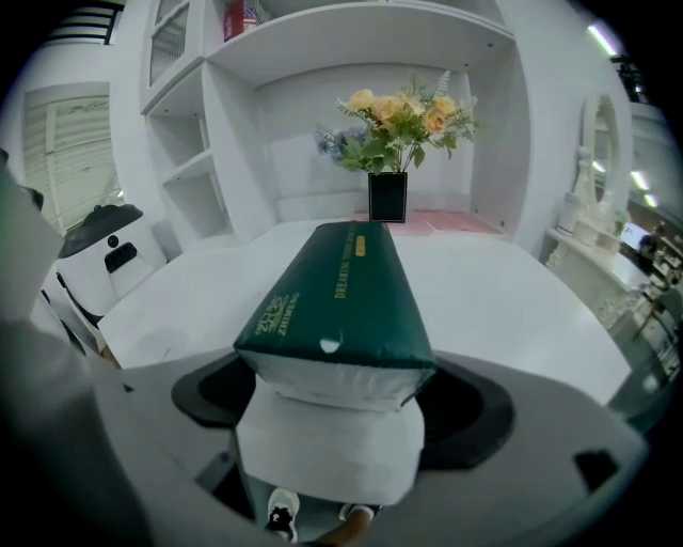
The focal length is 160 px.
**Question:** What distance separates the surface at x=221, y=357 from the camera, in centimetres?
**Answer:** Approximately 8.0 centimetres.

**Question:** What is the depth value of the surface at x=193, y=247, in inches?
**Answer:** It's about 17.9 inches away.

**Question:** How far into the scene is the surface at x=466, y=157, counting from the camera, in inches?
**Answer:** The surface at x=466, y=157 sits about 14.4 inches away.

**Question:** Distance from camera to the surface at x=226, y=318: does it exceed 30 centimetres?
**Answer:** no

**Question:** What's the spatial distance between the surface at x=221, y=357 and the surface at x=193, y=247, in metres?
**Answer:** About 0.582 metres.

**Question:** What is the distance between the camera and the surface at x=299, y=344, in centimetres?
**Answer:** Roughly 7.3 centimetres from the viewpoint.

